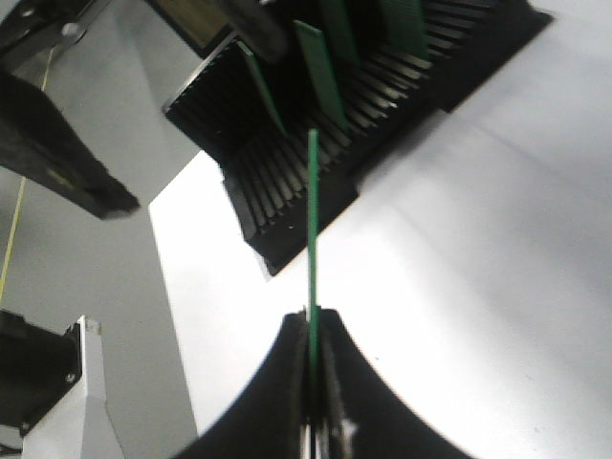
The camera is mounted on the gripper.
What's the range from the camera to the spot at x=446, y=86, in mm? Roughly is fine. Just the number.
336
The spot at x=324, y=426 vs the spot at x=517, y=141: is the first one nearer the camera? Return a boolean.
true
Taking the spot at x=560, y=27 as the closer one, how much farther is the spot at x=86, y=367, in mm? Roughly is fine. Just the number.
149
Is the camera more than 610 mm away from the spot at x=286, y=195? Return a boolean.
false
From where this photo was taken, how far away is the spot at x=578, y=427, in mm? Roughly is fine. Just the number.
201
